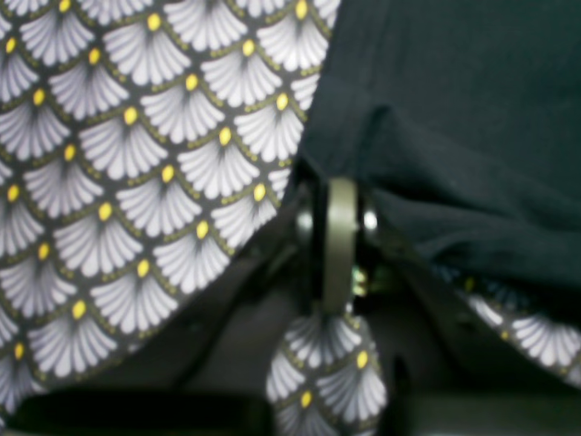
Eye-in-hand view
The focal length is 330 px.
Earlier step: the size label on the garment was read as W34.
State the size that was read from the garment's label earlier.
The label was read as W34.
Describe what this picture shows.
A blurry dark gripper reaches in over a plain dark bluish-green cloth lying on a black fabric with white fan shapes and yellow dots.
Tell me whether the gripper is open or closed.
It looks closed or nearly closed, with its blurry fingertips close together.
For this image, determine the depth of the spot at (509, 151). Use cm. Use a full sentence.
From where the picture was taken, the spot at (509, 151) is about 13.4 centimeters away.
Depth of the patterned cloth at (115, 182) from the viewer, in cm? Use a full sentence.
The patterned cloth at (115, 182) has a depth from the camera of 14.4 centimeters.
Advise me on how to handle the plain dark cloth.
Pinch an edge and lift gently.
